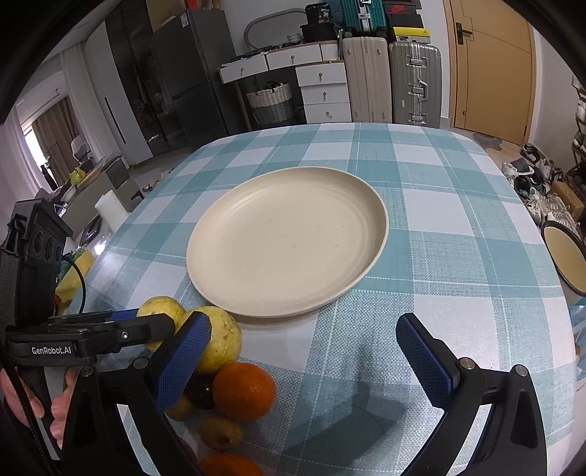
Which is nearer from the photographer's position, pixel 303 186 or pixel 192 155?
pixel 303 186

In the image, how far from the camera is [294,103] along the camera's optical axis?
149.9cm

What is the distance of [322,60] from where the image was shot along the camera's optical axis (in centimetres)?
109.9

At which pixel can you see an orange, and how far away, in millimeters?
[244, 390], 108 millimeters

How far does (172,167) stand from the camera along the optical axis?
1.812 meters

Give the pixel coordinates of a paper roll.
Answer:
(110, 209)

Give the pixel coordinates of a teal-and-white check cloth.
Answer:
[458, 256]

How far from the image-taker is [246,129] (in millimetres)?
1814

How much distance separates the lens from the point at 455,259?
174 mm

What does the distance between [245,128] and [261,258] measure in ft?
6.693

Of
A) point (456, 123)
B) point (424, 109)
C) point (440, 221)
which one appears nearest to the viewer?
point (440, 221)

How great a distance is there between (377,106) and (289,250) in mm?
1526

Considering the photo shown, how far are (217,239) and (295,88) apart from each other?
5.846ft

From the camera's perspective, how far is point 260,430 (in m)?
0.116

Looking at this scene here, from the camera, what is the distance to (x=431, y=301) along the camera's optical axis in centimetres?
15.5

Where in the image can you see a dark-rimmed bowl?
(564, 264)

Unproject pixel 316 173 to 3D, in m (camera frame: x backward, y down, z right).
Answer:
(-0.260, -0.097, 0.016)

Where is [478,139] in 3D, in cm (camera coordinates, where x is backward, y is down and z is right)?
(-128.7, -96.9, 148.5)

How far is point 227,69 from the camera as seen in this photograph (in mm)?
1216

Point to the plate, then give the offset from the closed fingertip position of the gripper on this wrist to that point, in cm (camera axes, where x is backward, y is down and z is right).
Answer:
(289, 238), offset (-9.3, -5.2, -1.5)

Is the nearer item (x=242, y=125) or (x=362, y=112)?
(x=362, y=112)

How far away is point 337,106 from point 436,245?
1557mm
